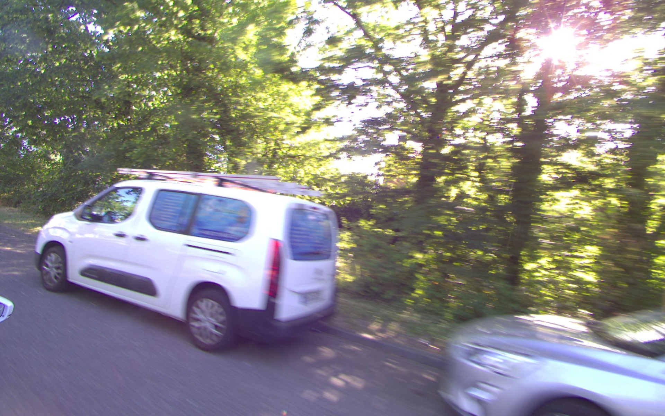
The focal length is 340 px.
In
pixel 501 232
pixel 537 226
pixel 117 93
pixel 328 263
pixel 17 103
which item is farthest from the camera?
pixel 17 103

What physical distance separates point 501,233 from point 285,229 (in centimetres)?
397

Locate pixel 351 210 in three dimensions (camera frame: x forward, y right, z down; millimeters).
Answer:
(17783, 903, -315)

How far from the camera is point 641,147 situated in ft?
13.2

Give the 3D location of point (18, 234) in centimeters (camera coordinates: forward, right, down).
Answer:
(927, -857, 46)

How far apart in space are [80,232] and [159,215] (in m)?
1.48

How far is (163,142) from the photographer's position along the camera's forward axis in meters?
9.37

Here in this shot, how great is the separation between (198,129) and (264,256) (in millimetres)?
6666

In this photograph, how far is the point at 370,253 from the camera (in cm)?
657

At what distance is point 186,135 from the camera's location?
396 inches

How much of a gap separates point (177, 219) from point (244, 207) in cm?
95

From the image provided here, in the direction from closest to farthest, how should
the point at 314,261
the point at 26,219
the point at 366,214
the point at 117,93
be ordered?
the point at 314,261
the point at 117,93
the point at 26,219
the point at 366,214

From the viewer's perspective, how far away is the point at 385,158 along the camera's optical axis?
7.57 metres

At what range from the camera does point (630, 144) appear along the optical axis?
4135 millimetres

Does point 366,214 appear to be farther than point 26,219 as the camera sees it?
Yes

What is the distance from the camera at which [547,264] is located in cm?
742

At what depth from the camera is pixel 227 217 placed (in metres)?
3.82

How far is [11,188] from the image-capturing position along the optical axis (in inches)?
545

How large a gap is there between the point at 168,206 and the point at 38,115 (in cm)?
975

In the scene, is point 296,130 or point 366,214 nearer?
point 296,130

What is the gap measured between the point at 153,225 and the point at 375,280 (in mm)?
4258

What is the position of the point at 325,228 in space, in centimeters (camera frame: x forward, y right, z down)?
(445, -11, 14)

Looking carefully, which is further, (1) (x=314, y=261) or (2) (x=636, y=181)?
(2) (x=636, y=181)
